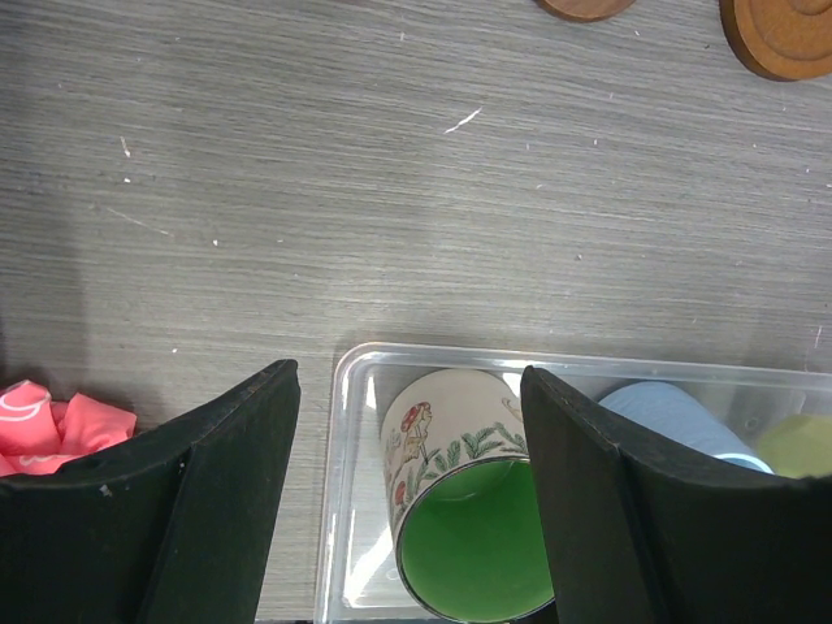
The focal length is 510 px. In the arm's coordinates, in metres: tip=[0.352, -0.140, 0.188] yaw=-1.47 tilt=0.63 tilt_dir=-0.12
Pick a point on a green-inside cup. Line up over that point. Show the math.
Green-inside cup: at (472, 551)
Spot straight below the gripper: (366, 269)
Offset right in the image ≈ 0.056 m
Offset up in the image ≈ -0.158 m
Image right, in the arm's axes = (cos(yaw), sin(yaw)) = (cos(-1.47), sin(-1.47)) = (0.101, -0.995)
Image up, in the arm's axes = (-sin(yaw), cos(yaw)) = (0.995, 0.101)
Move = offset right * image right + offset up * image up = 0.056 * (0.101, -0.995) + (-0.158) * (0.995, 0.101) = (-0.152, -0.072) m
Target = tip + move = (0.352, -0.140) + (-0.152, -0.072) = (0.200, -0.212) m
Distance to move = sqrt((-0.152)^2 + (-0.072)^2) = 0.168 m
Already lined up (within 0.02 m)? 0.168 >= 0.02, so no
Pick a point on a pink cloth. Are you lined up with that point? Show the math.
Pink cloth: at (44, 432)
Spot straight below the gripper: (366, 269)
Offset right in the image ≈ -0.186 m
Offset up in the image ≈ -0.089 m
Image right, in the arm's axes = (cos(yaw), sin(yaw)) = (cos(-1.47), sin(-1.47)) = (0.101, -0.995)
Image up, in the arm's axes = (-sin(yaw), cos(yaw)) = (0.995, 0.101)
Move = offset right * image right + offset up * image up = -0.186 * (0.101, -0.995) + (-0.089) * (0.995, 0.101) = (-0.107, 0.176) m
Target = tip + move = (0.352, -0.140) + (-0.107, 0.176) = (0.245, 0.036) m
Distance to move = sqrt((-0.107)^2 + 0.176^2) = 0.206 m
Lined up (within 0.02 m)? 0.206 >= 0.02, so no
